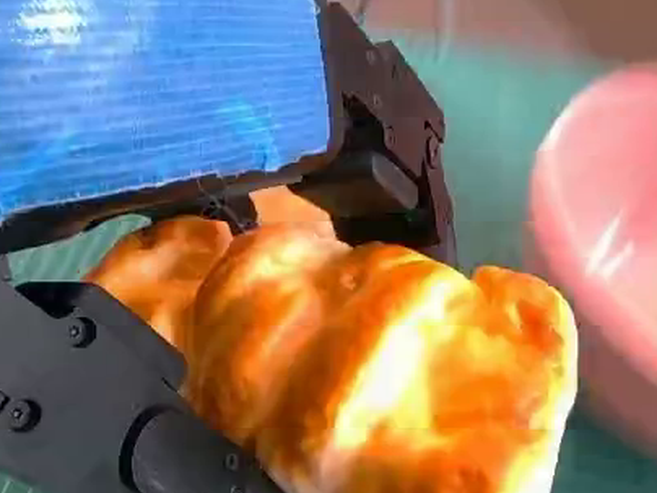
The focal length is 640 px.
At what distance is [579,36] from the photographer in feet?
5.956

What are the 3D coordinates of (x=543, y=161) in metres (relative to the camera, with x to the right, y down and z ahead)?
(0.085, -0.033, 0.253)

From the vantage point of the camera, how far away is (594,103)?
29.0cm

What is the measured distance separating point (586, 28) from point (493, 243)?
1.755 metres

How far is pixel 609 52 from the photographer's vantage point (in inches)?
70.10

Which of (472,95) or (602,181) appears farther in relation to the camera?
(472,95)

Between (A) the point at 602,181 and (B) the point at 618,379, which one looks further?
(A) the point at 602,181

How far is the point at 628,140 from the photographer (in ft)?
1.031

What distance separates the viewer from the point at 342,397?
115 mm

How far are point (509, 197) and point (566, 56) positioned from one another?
1566 millimetres

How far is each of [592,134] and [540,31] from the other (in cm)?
168.3

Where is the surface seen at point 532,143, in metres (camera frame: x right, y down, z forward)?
(0.128, -0.064, 0.402)

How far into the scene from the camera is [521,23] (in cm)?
183.0

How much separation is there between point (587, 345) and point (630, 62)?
178.1 centimetres

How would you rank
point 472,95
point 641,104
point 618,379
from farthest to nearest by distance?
point 472,95
point 641,104
point 618,379

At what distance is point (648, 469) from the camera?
267mm

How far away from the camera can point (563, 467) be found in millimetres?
265

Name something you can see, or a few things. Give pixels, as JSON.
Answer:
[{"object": "glazed golden bread", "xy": [379, 396]}]
